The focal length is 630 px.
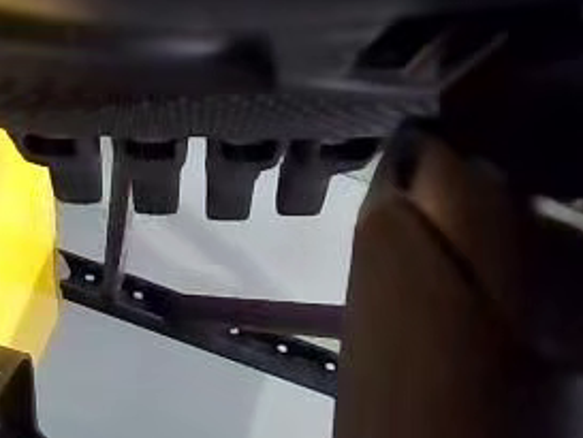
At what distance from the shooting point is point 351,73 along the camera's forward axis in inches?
2.31

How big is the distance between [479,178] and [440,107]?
1.3 cm

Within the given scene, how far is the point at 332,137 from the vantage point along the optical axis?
0.256 ft

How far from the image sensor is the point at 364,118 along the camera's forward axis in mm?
69

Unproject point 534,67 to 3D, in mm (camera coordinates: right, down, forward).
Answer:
(18, -11, 55)

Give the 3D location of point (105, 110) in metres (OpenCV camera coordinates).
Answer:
(-0.020, -0.011, 0.067)

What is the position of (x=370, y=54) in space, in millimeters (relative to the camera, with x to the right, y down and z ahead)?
(6, -13, 56)

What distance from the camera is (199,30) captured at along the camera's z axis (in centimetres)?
5.1

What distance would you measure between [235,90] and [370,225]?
0.018 m

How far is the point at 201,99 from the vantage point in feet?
0.208

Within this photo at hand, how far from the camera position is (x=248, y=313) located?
24.84 inches

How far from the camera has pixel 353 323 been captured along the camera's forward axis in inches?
2.65

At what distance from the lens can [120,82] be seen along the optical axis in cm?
5.9

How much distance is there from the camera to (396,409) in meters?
0.058
